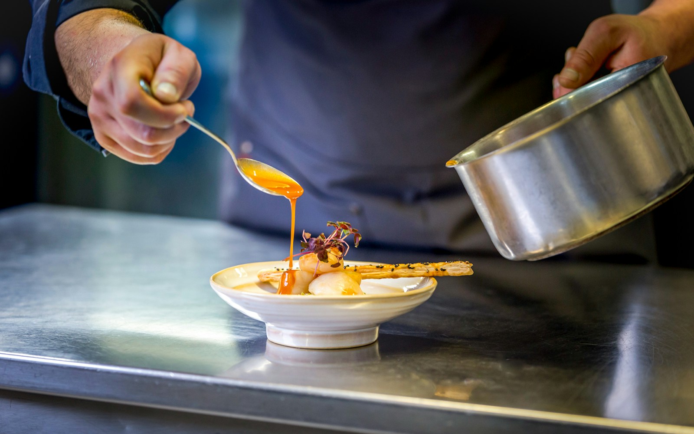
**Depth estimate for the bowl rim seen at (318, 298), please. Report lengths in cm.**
It's 73.8 cm away.

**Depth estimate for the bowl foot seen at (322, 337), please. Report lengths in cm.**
It's 79.0 cm away.

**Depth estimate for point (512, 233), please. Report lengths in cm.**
It's 77.8 cm away.

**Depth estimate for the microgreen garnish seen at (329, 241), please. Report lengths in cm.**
It's 81.9 cm away.

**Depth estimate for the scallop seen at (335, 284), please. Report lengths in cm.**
It's 77.4 cm away.

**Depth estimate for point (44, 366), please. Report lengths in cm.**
It's 75.0 cm away.

